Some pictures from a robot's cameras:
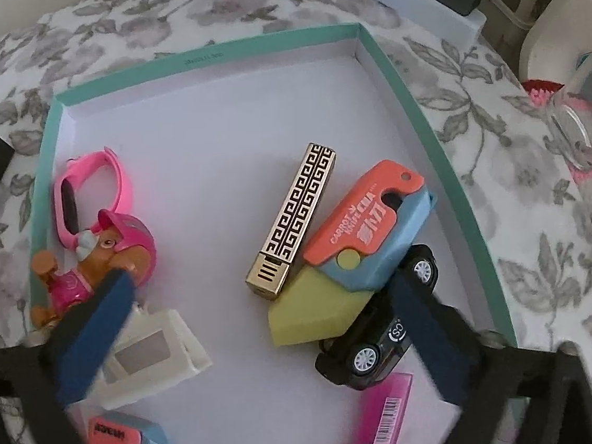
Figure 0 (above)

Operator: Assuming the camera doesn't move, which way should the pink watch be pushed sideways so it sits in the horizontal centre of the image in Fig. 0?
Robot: right
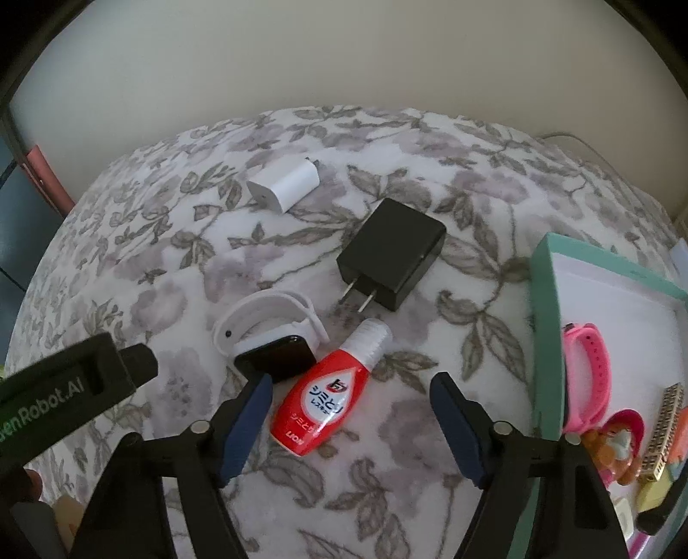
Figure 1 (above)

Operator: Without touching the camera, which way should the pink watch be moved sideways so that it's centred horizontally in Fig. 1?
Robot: left
